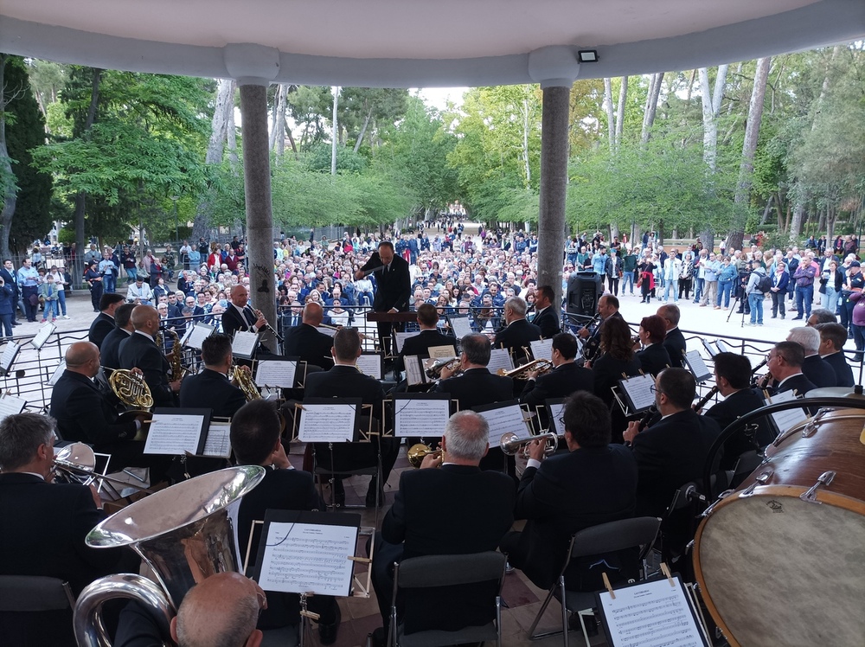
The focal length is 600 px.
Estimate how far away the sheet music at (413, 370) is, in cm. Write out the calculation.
Endpoints: (415, 354), (415, 385)
Physical size ~ 32.0 cm
Size in pixels = 385 - 354 = 31 px
Depth = focal length * physical size / size in pixels = 600 * 32.0 / 31 = 619.4 cm
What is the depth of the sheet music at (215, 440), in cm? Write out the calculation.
Endpoints: (217, 421), (217, 458)
Physical size ~ 27.6 cm
Size in pixels = 458 - 421 = 37 px
Depth = focal length * physical size / size in pixels = 600 * 27.6 / 37 = 447.6 cm
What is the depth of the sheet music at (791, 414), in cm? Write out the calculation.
Endpoints: (773, 395), (791, 428)
Physical size ~ 24.6 cm
Size in pixels = sqrt((791 - 773)**2 + (428 - 395)**2) = 38 px
Depth = focal length * physical size / size in pixels = 600 * 24.6 / 38 = 388.4 cm
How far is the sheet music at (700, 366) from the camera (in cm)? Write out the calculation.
Endpoints: (688, 351), (705, 380)
Physical size ~ 37.2 cm
Size in pixels = sqrt((705 - 688)**2 + (380 - 351)**2) = 34 px
Depth = focal length * physical size / size in pixels = 600 * 37.2 / 34 = 656.5 cm
